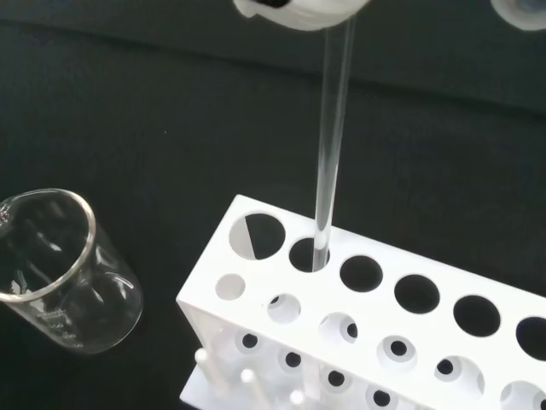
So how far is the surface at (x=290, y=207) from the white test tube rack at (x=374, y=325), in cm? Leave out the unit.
16.3
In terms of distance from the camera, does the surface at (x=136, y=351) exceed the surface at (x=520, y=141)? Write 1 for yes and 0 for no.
0
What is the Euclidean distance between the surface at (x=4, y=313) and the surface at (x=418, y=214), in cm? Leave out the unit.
30.6
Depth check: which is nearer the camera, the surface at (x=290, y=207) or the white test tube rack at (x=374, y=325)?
white test tube rack at (x=374, y=325)
